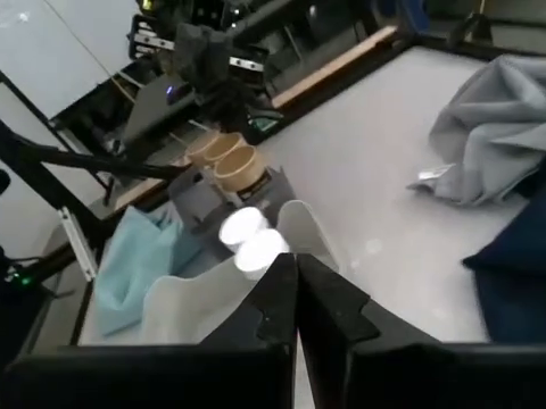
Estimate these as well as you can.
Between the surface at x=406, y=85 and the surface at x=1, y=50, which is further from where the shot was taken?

The surface at x=1, y=50

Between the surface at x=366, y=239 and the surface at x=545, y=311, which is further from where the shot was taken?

The surface at x=366, y=239

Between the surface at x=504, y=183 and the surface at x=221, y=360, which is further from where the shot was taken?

The surface at x=504, y=183

